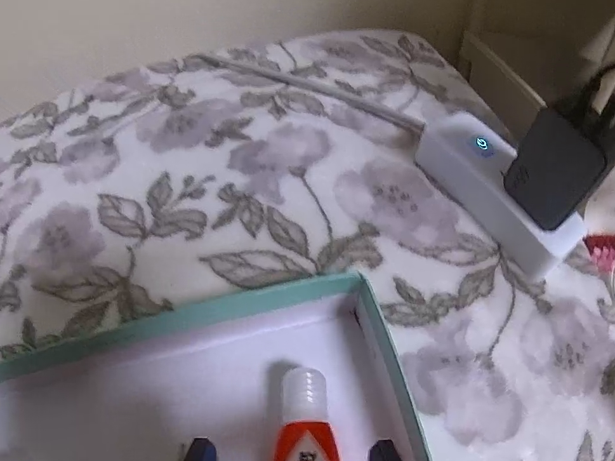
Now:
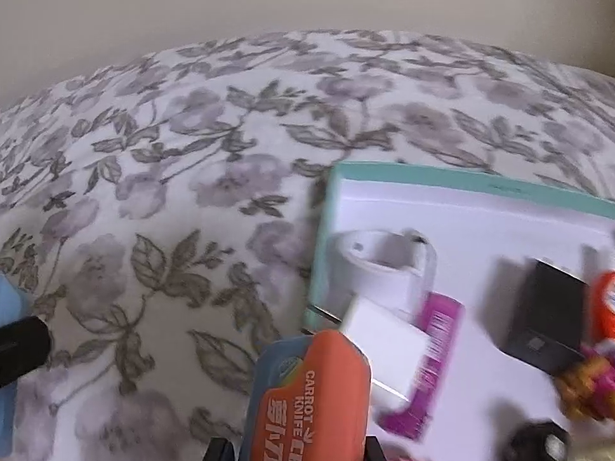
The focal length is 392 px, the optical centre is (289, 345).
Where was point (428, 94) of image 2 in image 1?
[76, 182]
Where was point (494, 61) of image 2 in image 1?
[183, 78]
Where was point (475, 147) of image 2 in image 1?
[115, 251]
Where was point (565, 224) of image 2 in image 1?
[236, 338]
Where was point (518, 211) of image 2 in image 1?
[154, 353]
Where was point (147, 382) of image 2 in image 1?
out of view
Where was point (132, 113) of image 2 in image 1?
out of view
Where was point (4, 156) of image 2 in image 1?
out of view
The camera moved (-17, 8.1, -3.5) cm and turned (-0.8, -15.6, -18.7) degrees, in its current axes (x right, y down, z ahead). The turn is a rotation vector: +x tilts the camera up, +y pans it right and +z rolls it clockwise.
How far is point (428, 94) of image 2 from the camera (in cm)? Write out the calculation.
Same point in image 1: (76, 182)
Lens distortion: too large to triangulate
Depth: about 29.1 cm
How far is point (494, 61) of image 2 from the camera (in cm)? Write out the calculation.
Same point in image 1: (183, 78)
Lens distortion: too large to triangulate
Depth: about 30.9 cm
